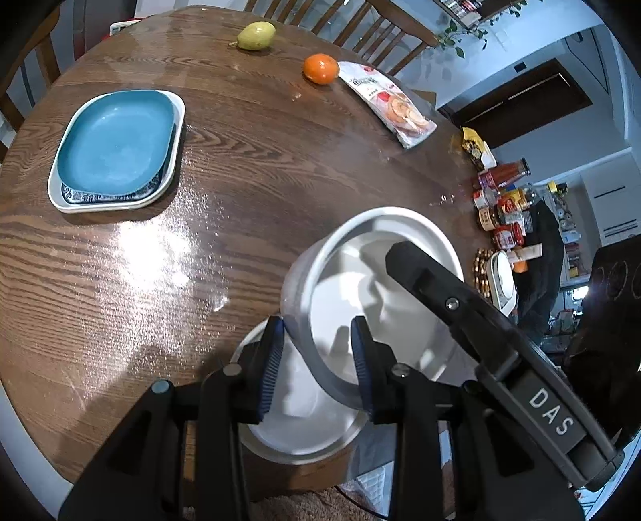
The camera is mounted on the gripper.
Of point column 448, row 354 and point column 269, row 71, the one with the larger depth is point column 269, row 71.
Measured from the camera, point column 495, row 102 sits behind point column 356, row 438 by 194 cm.
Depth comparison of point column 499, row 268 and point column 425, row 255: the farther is point column 499, row 268.
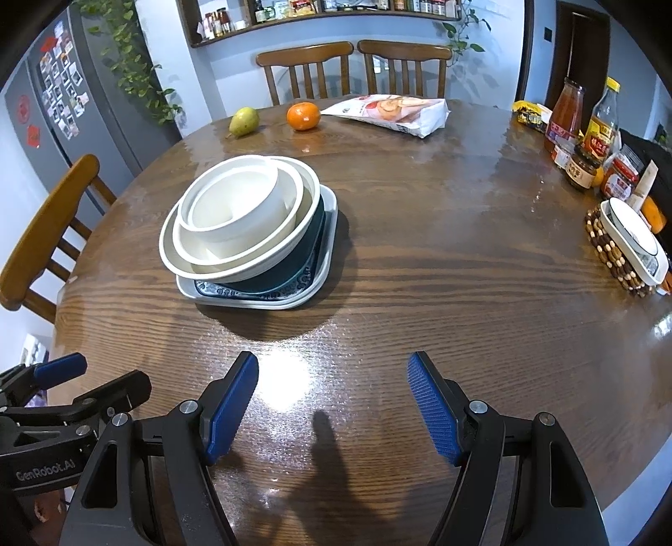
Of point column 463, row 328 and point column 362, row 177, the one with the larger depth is point column 362, row 177.
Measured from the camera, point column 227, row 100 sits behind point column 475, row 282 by 89 cm.
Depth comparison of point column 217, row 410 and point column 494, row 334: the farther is point column 494, row 334.
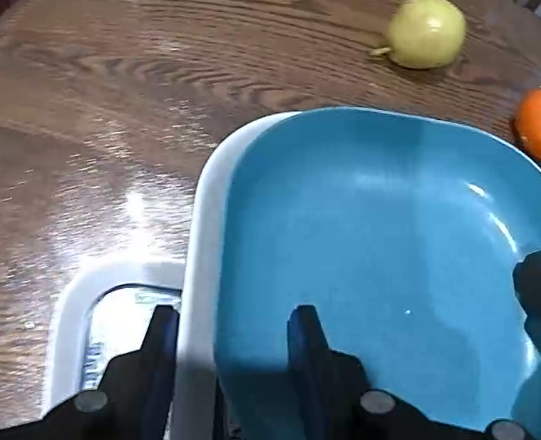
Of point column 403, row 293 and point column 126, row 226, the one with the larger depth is point column 126, row 226.
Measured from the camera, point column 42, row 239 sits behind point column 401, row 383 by 8 cm.
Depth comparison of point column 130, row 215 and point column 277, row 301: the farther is point column 130, row 215.
